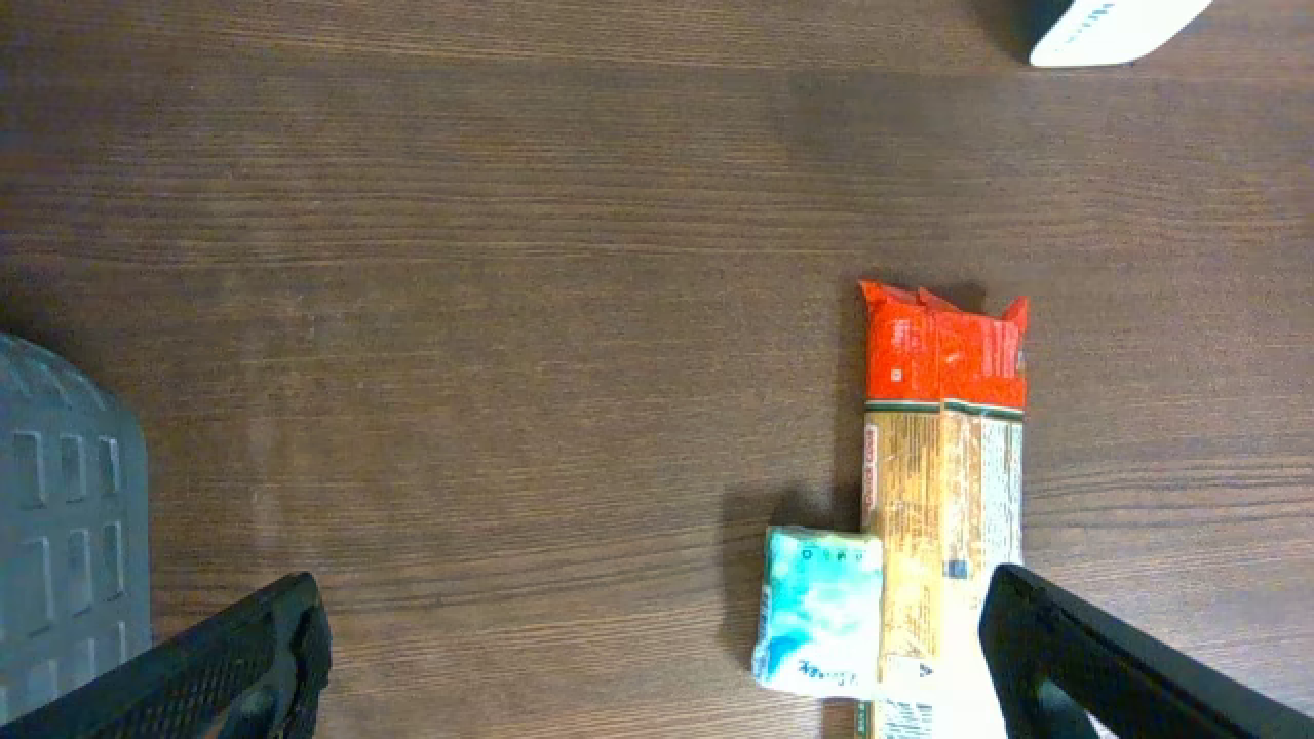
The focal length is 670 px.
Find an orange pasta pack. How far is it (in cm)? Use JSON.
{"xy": [947, 378], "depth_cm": 33.1}
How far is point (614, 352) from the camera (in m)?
0.339
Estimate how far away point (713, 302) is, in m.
0.351
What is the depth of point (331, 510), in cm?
30.6
